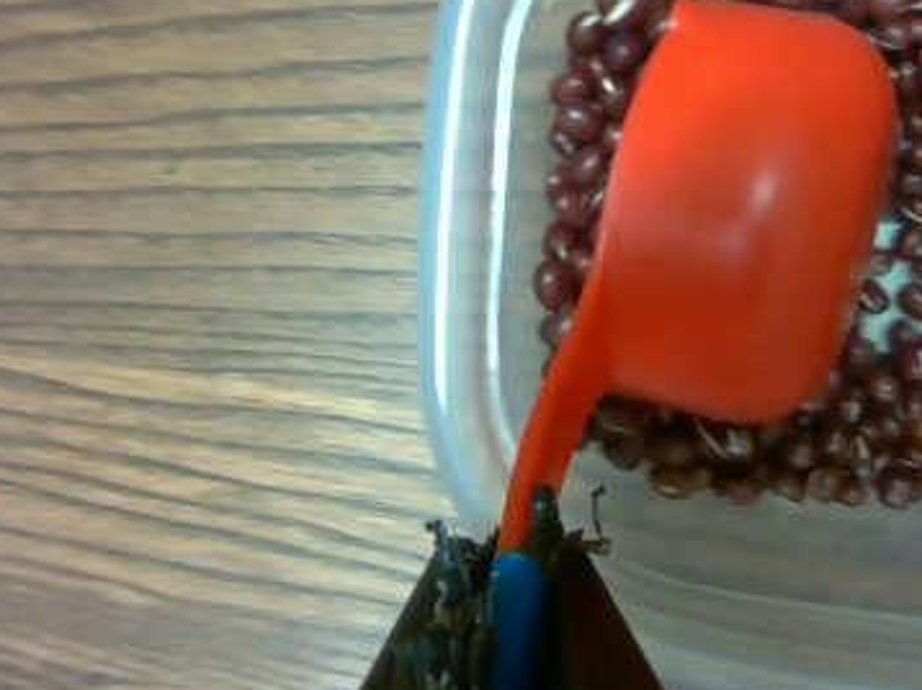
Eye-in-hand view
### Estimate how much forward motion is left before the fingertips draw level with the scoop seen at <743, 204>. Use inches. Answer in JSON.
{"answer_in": 1.5}

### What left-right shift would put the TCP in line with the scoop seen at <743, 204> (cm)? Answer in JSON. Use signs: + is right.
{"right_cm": 2.9}

